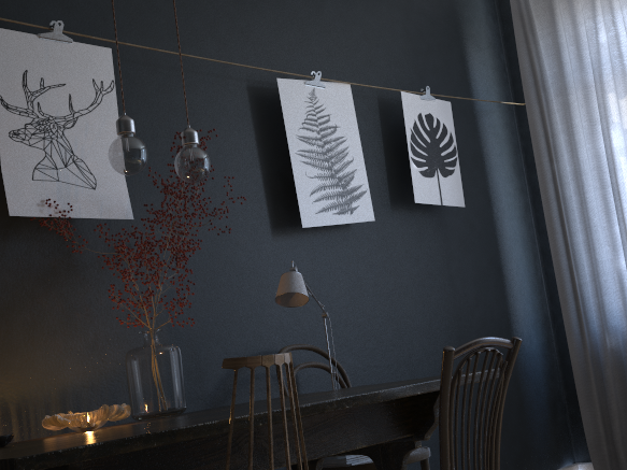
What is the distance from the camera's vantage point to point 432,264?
4761 mm

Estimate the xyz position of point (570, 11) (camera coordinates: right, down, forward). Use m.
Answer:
(1.41, -1.23, 5.12)

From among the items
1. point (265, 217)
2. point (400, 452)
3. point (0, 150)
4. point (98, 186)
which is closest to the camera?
point (400, 452)

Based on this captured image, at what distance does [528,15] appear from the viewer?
5.35 m

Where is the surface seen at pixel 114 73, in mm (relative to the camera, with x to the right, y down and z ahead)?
(-744, -608, 3661)

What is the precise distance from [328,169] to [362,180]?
220 millimetres

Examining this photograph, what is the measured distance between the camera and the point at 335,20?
4.61 m

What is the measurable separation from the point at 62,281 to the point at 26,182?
37cm

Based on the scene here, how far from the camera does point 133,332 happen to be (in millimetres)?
3502

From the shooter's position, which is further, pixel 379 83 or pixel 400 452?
pixel 379 83

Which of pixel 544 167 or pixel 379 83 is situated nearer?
pixel 379 83

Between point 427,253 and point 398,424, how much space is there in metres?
1.95

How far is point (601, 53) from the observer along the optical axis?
5016mm

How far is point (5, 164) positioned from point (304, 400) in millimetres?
1307

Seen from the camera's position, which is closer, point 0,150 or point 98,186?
point 0,150

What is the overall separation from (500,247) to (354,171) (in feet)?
4.14

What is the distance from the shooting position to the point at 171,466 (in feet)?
7.60

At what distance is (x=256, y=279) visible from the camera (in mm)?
3944

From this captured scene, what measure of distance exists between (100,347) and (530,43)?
3.10m

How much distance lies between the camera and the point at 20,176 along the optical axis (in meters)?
3.21

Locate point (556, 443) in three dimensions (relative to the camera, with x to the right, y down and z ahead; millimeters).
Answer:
(1342, 1155, 5207)

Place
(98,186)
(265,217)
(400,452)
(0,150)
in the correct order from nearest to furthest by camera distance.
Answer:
(400,452), (0,150), (98,186), (265,217)

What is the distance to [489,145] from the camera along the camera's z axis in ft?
17.5
